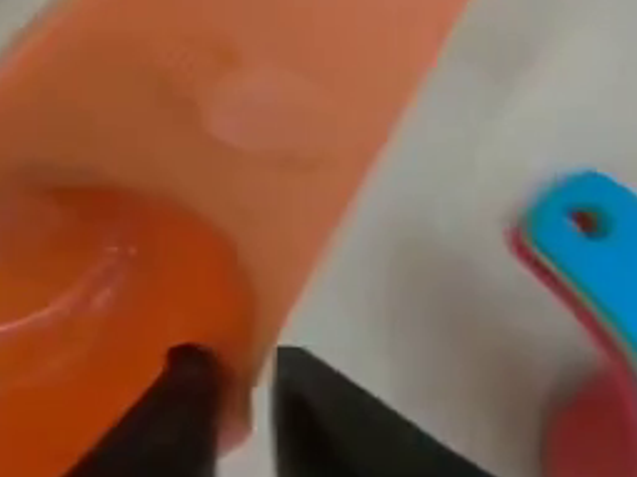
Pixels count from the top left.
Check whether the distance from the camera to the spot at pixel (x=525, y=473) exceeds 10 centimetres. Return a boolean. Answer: True
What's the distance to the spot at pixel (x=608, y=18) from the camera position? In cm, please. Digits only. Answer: 30.5
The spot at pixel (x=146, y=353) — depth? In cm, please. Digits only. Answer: 10.9
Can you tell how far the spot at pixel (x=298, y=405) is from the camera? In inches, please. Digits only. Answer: 3.5
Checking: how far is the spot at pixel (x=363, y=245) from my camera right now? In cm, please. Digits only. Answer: 25.5
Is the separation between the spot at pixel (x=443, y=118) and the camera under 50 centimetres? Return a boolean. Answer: True
